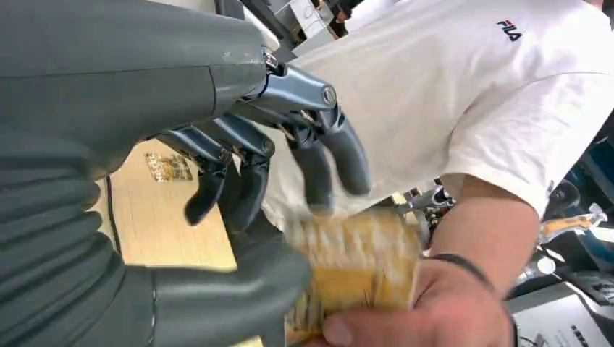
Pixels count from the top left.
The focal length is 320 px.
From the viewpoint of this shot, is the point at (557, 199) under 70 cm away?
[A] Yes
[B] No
[B]
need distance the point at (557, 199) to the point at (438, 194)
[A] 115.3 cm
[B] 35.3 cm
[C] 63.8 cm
[C]
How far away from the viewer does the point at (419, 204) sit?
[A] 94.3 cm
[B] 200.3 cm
[B]
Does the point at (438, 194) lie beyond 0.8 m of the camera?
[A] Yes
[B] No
[A]
